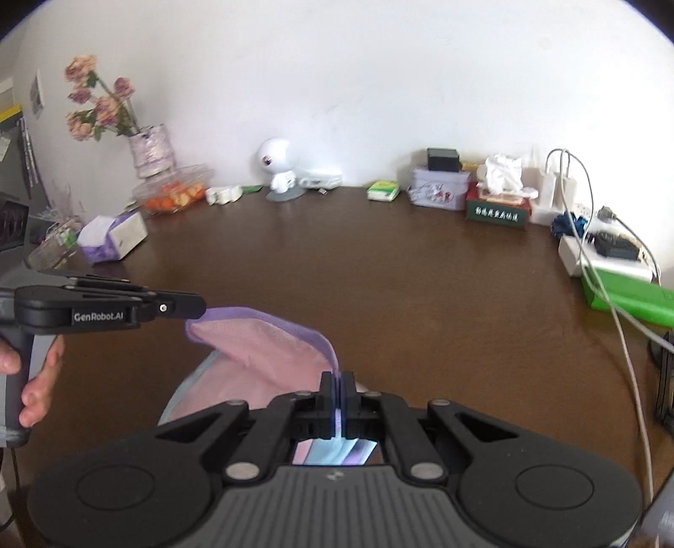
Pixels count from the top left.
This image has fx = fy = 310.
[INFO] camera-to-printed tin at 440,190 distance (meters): 0.496
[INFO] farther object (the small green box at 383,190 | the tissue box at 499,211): small green box
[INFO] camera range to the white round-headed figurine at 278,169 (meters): 0.600
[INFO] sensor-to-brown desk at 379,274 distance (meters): 0.377
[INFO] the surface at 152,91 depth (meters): 0.710
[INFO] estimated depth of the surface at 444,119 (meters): 0.481
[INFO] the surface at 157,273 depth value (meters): 0.468
